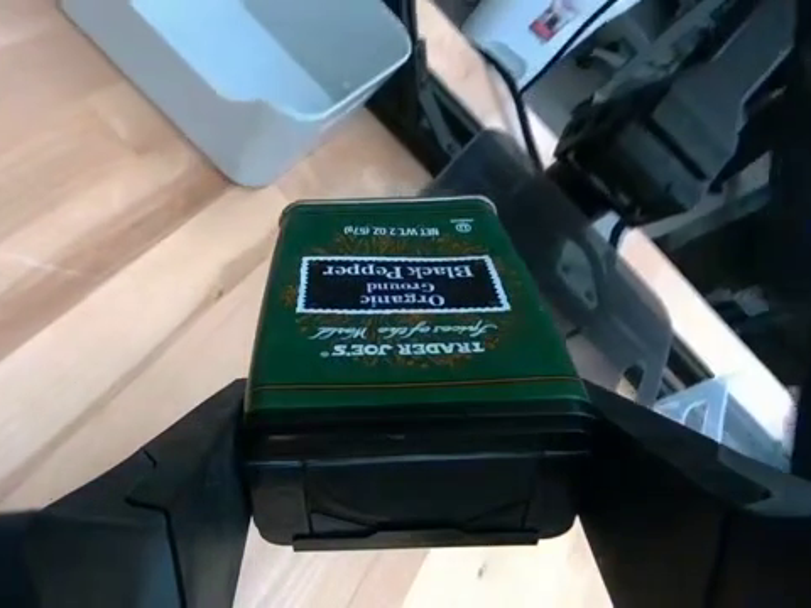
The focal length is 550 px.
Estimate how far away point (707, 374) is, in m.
0.49
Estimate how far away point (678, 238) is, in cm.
218.9
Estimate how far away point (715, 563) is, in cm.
6.2
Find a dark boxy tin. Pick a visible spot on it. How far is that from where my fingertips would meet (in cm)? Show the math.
Where the fingertips would meet: at (405, 400), depth: about 10.9 cm
Dark boxy tin: at (419, 419), depth: about 8.3 cm
Forward = object depth - fingertip depth = 8.3 - 10.9 = -2.6 cm
Right of the fingertips: about 0.0 cm
Down from the fingertips: about -0.2 cm
Total distance = sqrt(forward^2 + right^2 + down^2) = sqrt((-2.6)^2 + 0.0^2 + (-0.2)^2) = 2.6 cm
